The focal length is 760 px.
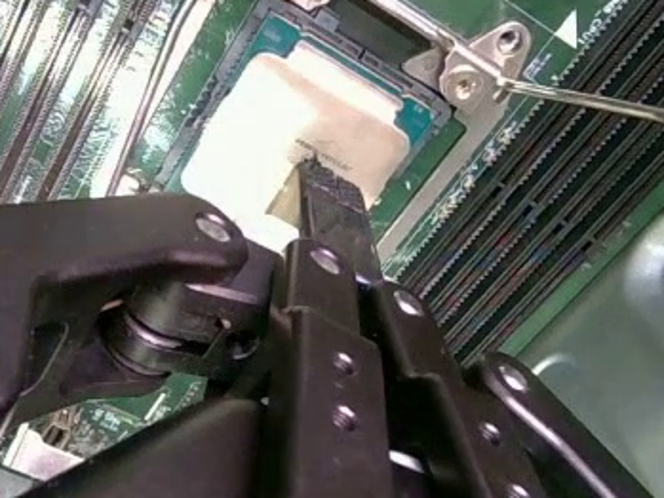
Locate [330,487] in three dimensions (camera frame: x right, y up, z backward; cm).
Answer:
(0.0, -2.3, -7.2)

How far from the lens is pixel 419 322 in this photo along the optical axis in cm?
12.6

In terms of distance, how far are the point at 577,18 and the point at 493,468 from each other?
0.382ft

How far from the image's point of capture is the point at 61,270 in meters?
0.09

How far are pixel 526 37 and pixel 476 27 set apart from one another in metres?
0.01

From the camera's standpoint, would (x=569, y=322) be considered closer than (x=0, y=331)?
No

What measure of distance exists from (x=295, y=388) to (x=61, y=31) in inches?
4.38

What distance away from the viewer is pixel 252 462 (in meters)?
0.08

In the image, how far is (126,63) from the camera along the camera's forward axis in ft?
0.54

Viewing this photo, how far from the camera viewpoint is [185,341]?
0.367 ft

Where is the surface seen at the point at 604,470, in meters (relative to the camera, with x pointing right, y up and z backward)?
(0.039, -0.032, -0.112)

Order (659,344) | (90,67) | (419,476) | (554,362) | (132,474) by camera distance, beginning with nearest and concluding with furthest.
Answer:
(132,474) → (419,476) → (90,67) → (659,344) → (554,362)

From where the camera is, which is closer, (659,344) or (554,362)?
(659,344)

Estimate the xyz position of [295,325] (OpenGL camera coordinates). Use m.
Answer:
(-0.005, -0.010, -0.098)

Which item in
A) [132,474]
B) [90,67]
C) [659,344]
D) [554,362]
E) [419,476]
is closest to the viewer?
[132,474]

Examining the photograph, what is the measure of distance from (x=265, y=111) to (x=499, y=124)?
56mm

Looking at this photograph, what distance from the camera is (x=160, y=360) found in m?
0.11

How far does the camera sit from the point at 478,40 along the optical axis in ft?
0.56

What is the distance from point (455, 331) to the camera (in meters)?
0.21

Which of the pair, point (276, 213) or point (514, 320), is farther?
point (514, 320)

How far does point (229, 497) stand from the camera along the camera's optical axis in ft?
0.24

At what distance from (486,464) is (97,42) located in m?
0.12

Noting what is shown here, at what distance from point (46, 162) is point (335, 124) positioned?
6.9 centimetres
